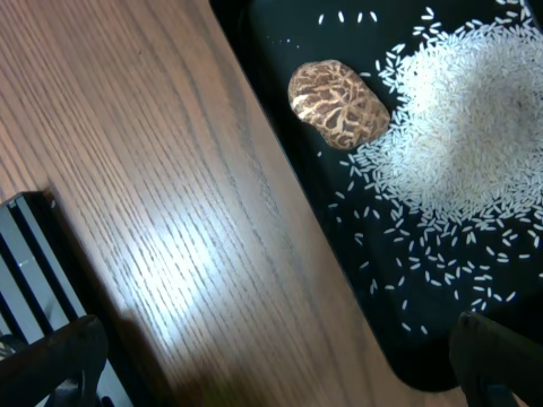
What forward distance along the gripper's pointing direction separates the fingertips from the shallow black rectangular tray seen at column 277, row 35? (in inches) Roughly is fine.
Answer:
approx. 7 inches
